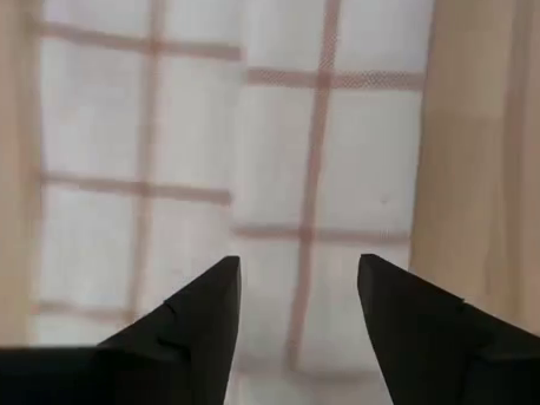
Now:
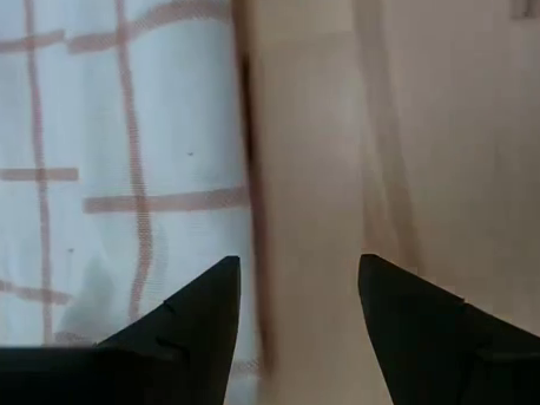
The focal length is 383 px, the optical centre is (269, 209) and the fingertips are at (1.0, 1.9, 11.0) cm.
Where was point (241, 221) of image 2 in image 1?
[405, 258]
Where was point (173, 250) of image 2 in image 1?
[332, 280]
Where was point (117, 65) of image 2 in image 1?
[311, 106]
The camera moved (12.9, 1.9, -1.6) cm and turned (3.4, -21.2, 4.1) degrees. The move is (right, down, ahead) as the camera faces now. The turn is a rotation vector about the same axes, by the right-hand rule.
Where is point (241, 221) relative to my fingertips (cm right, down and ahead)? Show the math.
Match in image 1: (405, 258)
Lens distortion: small
With the camera's turn undone = (405, 258) rotated by (-3.4, 21.2, -4.1) degrees = (607, 278)
Shift in x = 607 - 241 = 366 px
Pixels from centre = 607 - 269 = 338 px
Depth = (focal length × move right - pixels from centre × move ahead) / shift = (383 × 12.9 - 338 × (-1.6)) / 366 = (4940.7 - (-540.8)) / 366 = 5481.5 / 366 = 15.0 cm
Right of the camera = (x - centre x) × depth / focal length = (241 - 269) × 15.0 / 383 = -1.1 cm
Down from the camera = (y - centre y) × depth / focal length = (221 - 209) × 15.0 / 383 = 0.5 cm
Offset = (right, down, depth) - fingertips = (-1.1, 0.5, 15.0) - (1.0, 1.9, 11.0) = (-2.1, -1.4, 4.0) cm
Between the fingers? no
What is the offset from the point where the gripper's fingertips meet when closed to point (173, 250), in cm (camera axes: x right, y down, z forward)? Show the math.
Match in image 1: (332, 280)
Lens distortion: small
With the camera's turn undone = (332, 280) rotated by (-3.4, 21.2, -4.1) degrees = (504, 305)
Shift in x = 504 - 173 = 331 px
Pixels from centre = 504 - 269 = 235 px
Depth = (focal length × move right - pixels from centre × move ahead) / shift = (383 × 12.9 - 235 × (-1.6)) / 331 = (4940.7 - (-376)) / 331 = 5316.7 / 331 = 16.1 cm
Right of the camera = (x - centre x) × depth / focal length = (173 - 269) × 16.1 / 383 = -4.0 cm
Down from the camera = (y - centre y) × depth / focal length = (250 - 209) × 16.1 / 383 = 1.7 cm
Offset = (right, down, depth) - fingertips = (-4.0, 1.7, 16.1) - (1.0, 1.9, 11.0) = (-5.0, -0.2, 5.1) cm
Between the fingers? no
